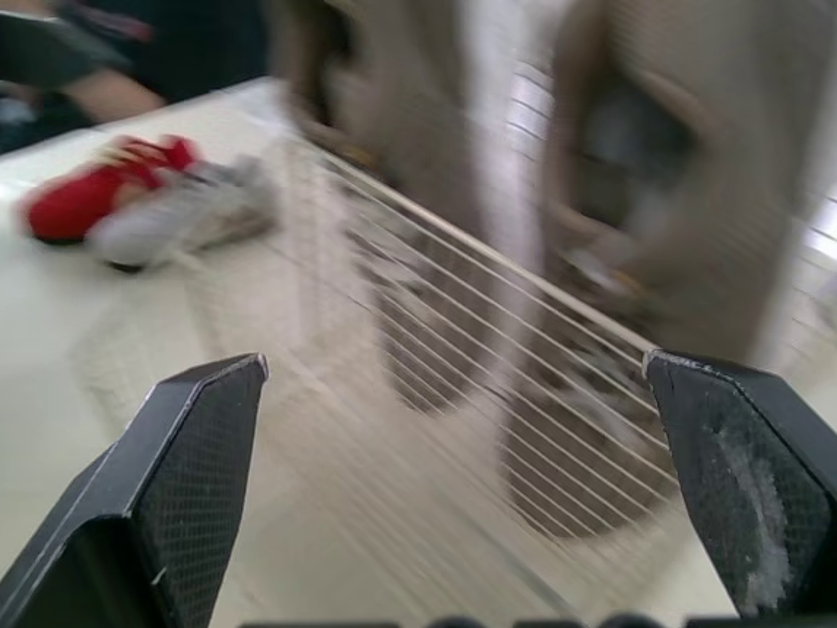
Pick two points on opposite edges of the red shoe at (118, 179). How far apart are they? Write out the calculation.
Real size ≈ 15.9 cm
Edges: (31, 232), (185, 139)
Apparent size = √((185 − 31)² + (232 − 139)²) = 180 px
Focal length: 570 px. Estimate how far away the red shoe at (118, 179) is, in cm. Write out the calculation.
Depth = focal length × real size / apparent size = 570 × 15.9 / 180 = 50.4 cm
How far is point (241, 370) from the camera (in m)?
0.09
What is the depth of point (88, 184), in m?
0.50
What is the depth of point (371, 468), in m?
0.37
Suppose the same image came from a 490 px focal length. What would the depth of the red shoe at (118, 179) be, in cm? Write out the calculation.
Depth = focal length × real size / apparent size = 490 × 15.9 / 180 = 43.3 cm
